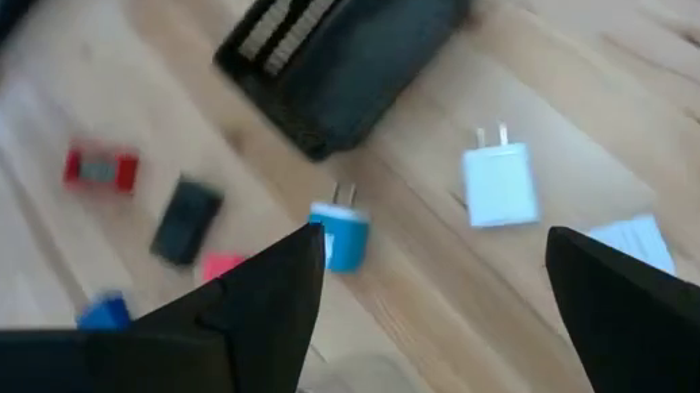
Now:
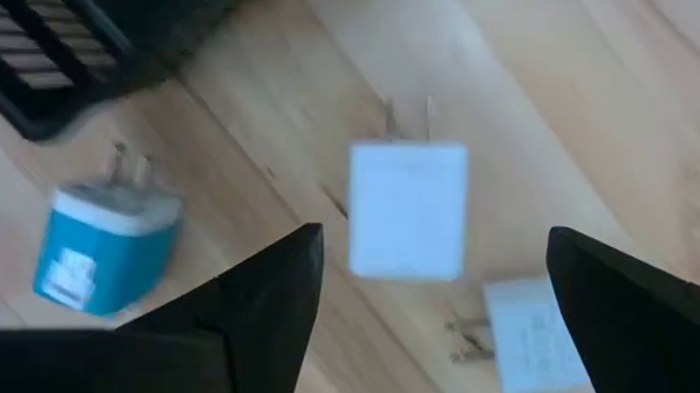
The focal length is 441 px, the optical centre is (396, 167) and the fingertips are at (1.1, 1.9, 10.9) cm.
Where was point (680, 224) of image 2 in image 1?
[693, 177]
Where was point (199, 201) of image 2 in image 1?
[380, 213]
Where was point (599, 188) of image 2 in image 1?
[624, 161]
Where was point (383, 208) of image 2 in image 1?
[483, 182]
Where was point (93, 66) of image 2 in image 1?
[332, 136]
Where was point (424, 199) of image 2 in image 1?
[505, 172]
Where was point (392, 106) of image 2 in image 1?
[480, 132]
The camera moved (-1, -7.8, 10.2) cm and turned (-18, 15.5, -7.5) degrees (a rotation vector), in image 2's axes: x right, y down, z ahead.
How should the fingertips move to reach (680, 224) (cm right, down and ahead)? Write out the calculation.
Match in image 1: (693, 177)
Lens distortion: small
Corrected for the turn = (693, 177) rotated by (18, -15.5, 7.5) degrees = (554, 71)
Shift in y = 71 - 224 = -153 px
Pixels from centre = 71 - 167 = -96 px
Depth = (focal length * move down - pixels from centre * move ahead) / shift = (441 * (-7.8) - (-96) * 10.2) / (-153) = (-3439.8 - (-979.2)) / (-153) = -2460.6 / (-153) = 16.1 cm
Right of the camera = (x - centre x) * depth / focal length = (680 - 396) * 16.1 / 441 = 10.4 cm
Down from the camera = (y - centre y) * depth / focal length = (224 - 167) * 16.1 / 441 = 2.1 cm
Offset = (right, down, depth) - fingertips = (10.4, 2.1, 16.1) - (1.1, 1.9, 10.9) = (9.3, 0.2, 5.2) cm
Between the fingers? no
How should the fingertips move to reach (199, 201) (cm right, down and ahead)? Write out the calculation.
Match in image 1: (380, 213)
Lens distortion: small
Corrected for the turn = (380, 213) rotated by (18, -15.5, 7.5) degrees = (257, 60)
Shift in y = 60 - 201 = -141 px
Pixels from centre = 60 - 167 = -107 px
Depth = (focal length * move down - pixels from centre * move ahead) / shift = (441 * (-7.8) - (-107) * 10.2) / (-141) = (-3439.8 - (-1091.4)) / (-141) = -2348.4 / (-141) = 16.7 cm
Right of the camera = (x - centre x) * depth / focal length = (199 - 396) * 16.7 / 441 = -7.5 cm
Down from the camera = (y - centre y) * depth / focal length = (201 - 167) * 16.7 / 441 = 1.3 cm
Offset = (right, down, depth) - fingertips = (-7.5, 1.3, 16.7) - (1.1, 1.9, 10.9) = (-8.6, -0.6, 5.8) cm
Between the fingers? no
